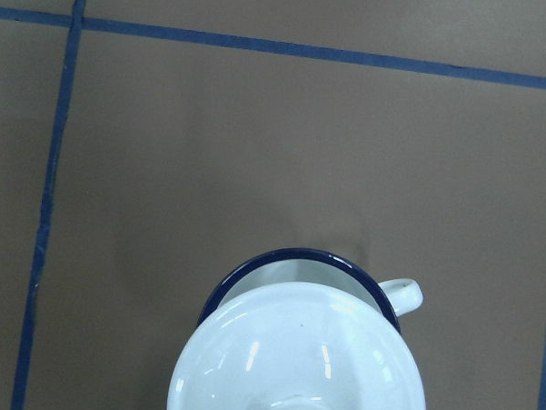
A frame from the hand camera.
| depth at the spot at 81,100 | 13.1 inches |
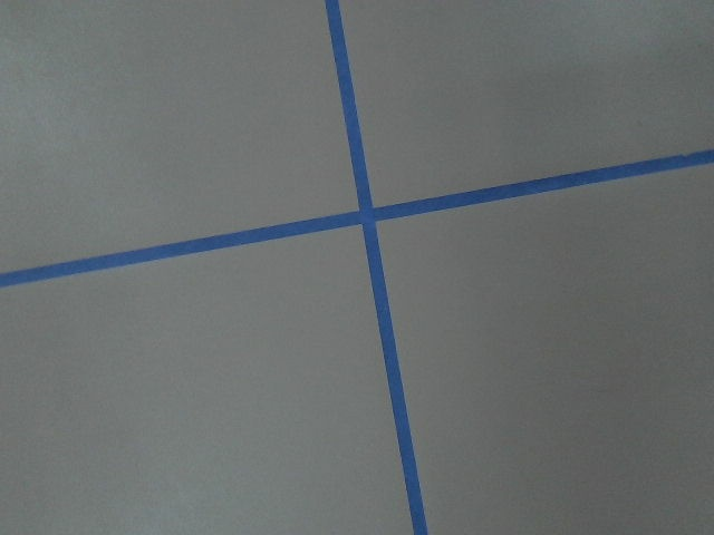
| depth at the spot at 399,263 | 15.0 inches |
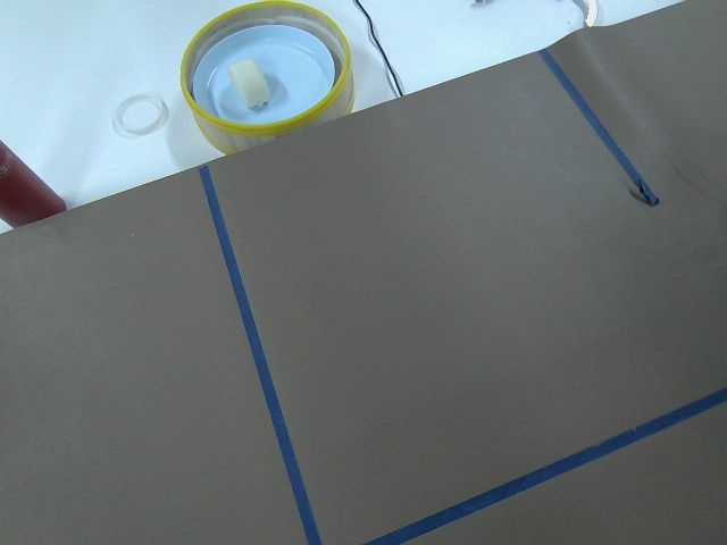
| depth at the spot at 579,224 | 19.9 inches |
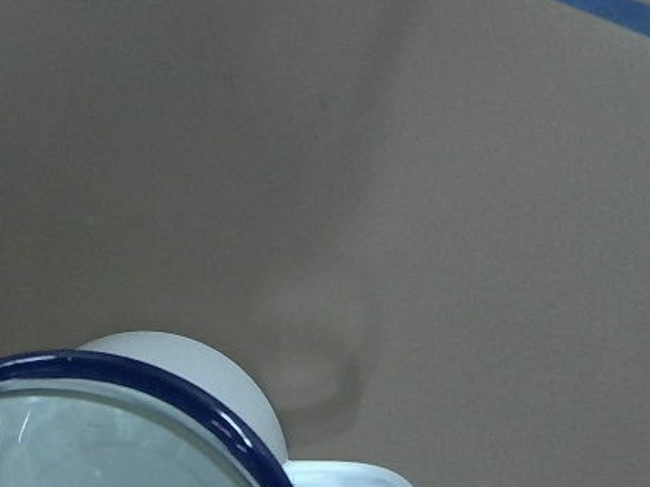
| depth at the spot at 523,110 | 10.1 inches |
